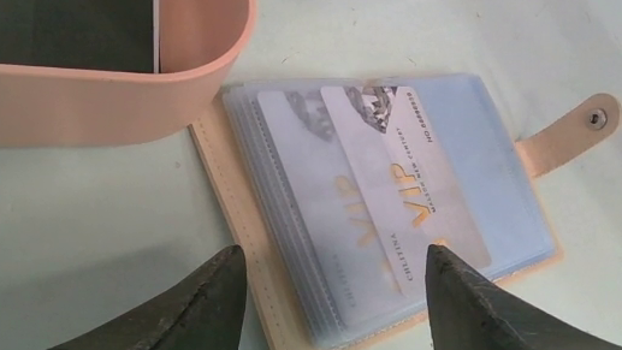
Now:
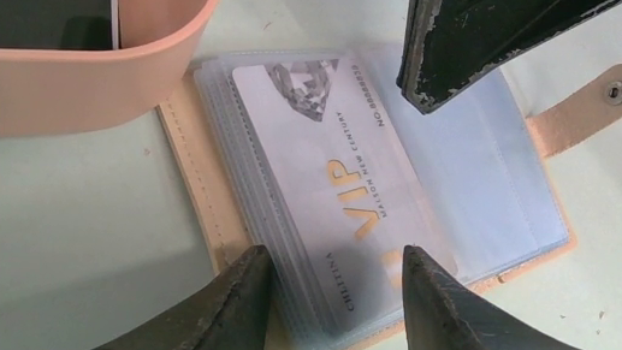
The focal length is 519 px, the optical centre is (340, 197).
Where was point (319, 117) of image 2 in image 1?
[329, 138]
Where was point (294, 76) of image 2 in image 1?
[308, 102]
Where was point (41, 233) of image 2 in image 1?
[85, 231]
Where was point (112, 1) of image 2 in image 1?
[155, 33]
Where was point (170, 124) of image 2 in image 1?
[199, 141]
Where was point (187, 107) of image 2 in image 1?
[214, 127]
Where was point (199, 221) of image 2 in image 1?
[221, 228]
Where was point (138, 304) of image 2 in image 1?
hidden
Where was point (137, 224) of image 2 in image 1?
[168, 228]
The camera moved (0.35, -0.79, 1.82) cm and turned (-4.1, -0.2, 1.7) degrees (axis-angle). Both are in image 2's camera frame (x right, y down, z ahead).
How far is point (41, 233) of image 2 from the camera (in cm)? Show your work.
In image 1: (85, 231)
Lens distortion: small
Without the rotation = (85, 231) rotated by (4.1, 0.2, -1.7) degrees = (88, 201)
Shift in x = 88 - 41 = 47 px
Pixels from centre = 88 - 340 = -252 px
Depth = (focal length * move right - pixels from centre * move ahead) / shift = (519 * 0.35 - (-252) * 1.82) / 47 = (181.65 - (-458.64)) / 47 = 640.29 / 47 = 13.6 cm
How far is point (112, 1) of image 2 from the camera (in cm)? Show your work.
In image 1: (155, 33)
Lens distortion: small
Without the rotation = (155, 33) rotated by (4.1, 0.2, -1.7) degrees = (147, -3)
Shift in x = 147 - 112 = 35 px
Pixels from centre = 147 - 340 = -193 px
Depth = (focal length * move right - pixels from centre * move ahead) / shift = (519 * 0.35 - (-193) * 1.82) / 35 = (181.65 - (-351.26)) / 35 = 532.91 / 35 = 15.2 cm
